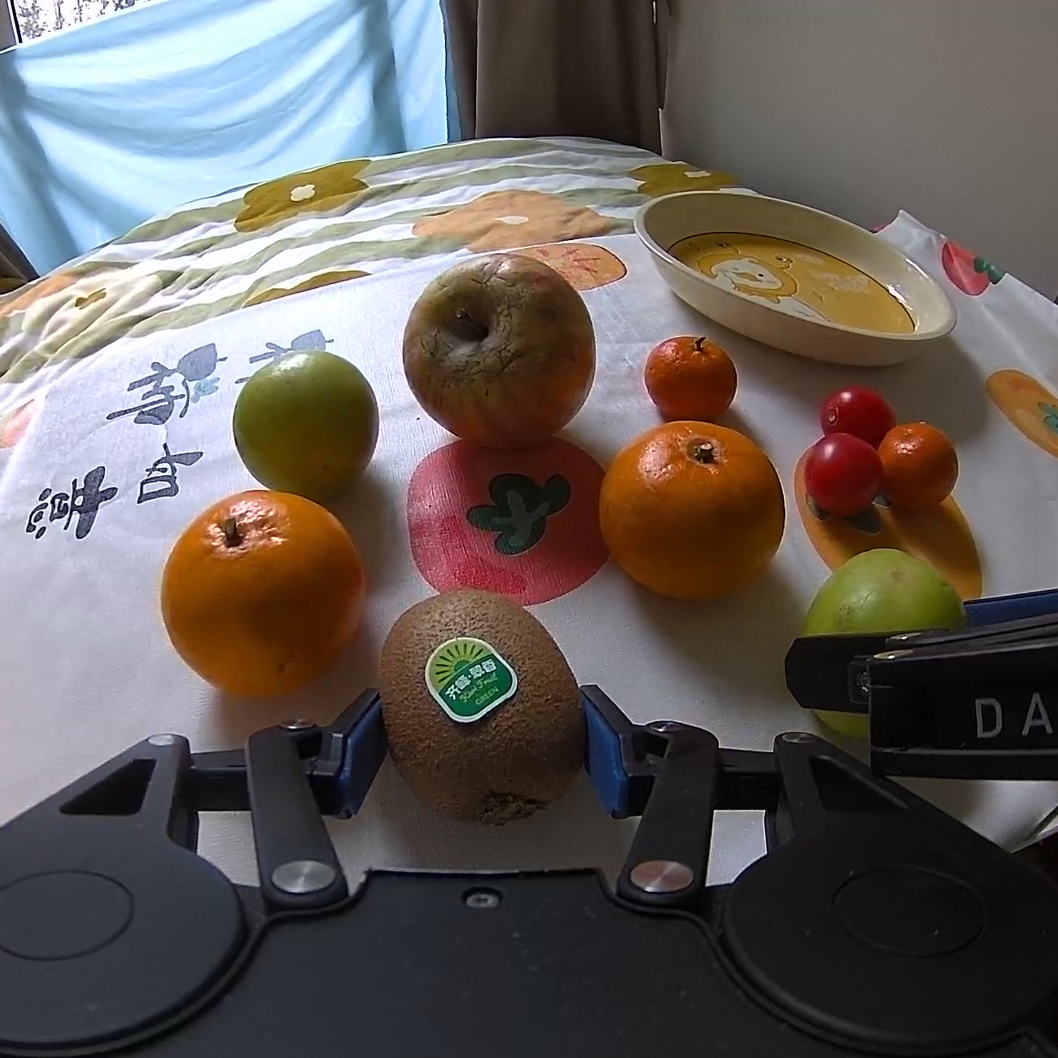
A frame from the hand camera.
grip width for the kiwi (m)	0.044
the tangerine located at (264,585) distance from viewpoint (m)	0.150
